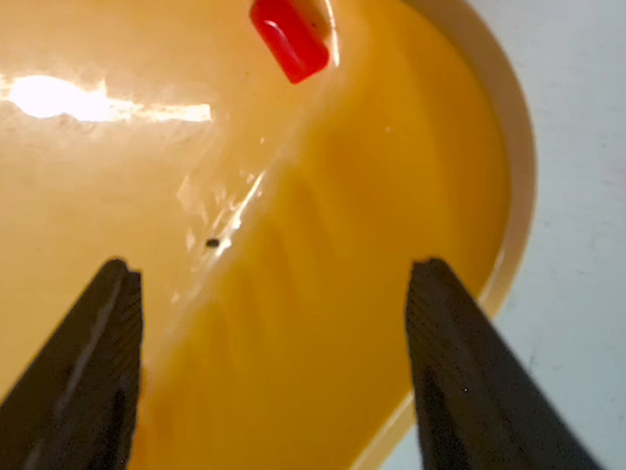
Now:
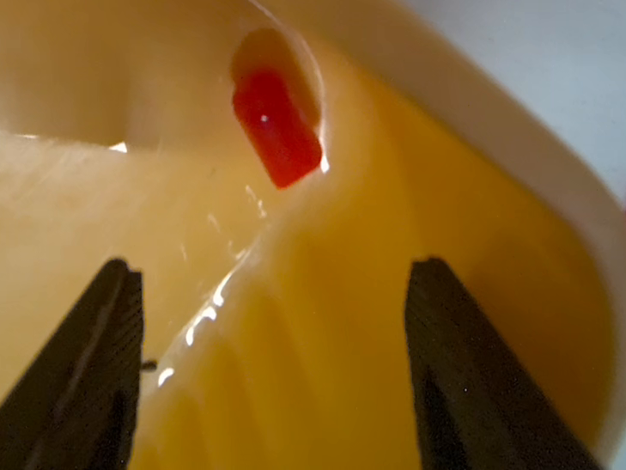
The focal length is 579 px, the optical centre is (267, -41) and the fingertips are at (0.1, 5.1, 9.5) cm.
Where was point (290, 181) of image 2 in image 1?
[303, 77]
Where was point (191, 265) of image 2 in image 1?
[235, 151]
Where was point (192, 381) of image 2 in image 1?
[246, 252]
